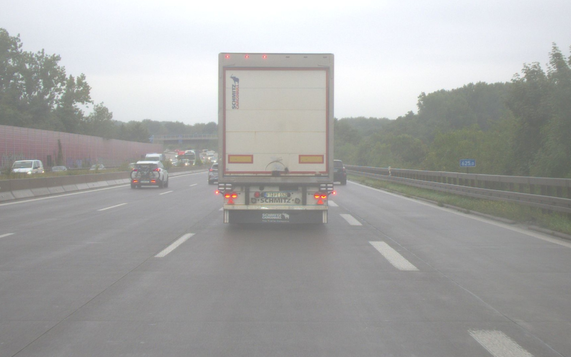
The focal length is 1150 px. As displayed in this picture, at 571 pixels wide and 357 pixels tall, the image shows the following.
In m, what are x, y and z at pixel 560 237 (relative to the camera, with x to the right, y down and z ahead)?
(5.68, 1.20, 23.68)

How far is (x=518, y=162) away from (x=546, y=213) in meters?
22.9

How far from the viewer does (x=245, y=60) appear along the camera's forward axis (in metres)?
24.6

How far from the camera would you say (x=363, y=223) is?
92.3 ft

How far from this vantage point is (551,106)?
48.5 metres

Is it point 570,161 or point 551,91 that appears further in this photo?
point 551,91

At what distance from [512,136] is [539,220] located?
1020 inches

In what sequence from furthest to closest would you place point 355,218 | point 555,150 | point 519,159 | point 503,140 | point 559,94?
point 503,140 > point 519,159 > point 559,94 > point 555,150 > point 355,218

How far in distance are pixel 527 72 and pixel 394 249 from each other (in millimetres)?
32790

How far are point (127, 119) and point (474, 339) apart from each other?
50.3 feet

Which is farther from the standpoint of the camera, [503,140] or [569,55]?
[503,140]

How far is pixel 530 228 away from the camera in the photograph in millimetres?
26487

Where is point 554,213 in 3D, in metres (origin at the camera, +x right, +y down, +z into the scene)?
(6.83, 0.89, 29.07)

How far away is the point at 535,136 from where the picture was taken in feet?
168

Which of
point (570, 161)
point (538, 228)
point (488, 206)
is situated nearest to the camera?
point (538, 228)

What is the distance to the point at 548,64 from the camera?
50.6m

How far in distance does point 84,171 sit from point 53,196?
14651 mm

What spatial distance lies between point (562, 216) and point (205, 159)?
811 cm

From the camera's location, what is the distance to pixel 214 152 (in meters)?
24.7

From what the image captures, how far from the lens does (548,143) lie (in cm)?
4941

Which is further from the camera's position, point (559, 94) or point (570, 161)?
point (559, 94)

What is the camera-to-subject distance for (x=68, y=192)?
50.6 m

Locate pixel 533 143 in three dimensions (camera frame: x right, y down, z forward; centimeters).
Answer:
(1098, -153, 5071)
